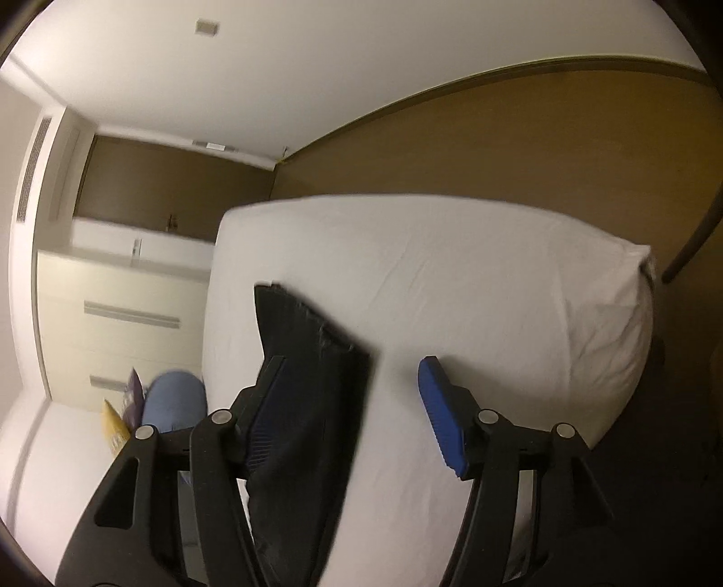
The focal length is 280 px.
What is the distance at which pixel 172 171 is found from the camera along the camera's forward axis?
88.02 inches

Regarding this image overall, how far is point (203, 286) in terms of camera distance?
270.1 cm

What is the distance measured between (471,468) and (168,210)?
3.183 meters

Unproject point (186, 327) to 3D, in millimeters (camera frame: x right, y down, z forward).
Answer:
(-1880, 316, 2610)

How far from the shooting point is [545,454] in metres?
0.062

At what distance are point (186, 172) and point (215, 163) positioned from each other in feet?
1.121

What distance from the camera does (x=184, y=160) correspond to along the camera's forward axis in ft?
7.458

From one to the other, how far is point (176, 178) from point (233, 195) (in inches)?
27.72

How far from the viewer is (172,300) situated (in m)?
2.501

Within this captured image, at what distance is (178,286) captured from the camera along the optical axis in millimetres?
2526

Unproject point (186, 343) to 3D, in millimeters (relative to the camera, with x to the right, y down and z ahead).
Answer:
(-1898, 504, 2625)

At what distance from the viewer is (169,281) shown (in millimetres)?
2462

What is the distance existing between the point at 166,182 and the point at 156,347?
1765mm

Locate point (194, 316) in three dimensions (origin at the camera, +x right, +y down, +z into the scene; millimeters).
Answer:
(-1793, 205, 2668)

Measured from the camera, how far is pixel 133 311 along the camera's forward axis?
2.217 meters

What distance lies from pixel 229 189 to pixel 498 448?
3211 millimetres

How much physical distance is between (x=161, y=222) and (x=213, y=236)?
0.620 meters

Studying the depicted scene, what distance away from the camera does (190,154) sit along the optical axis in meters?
2.296
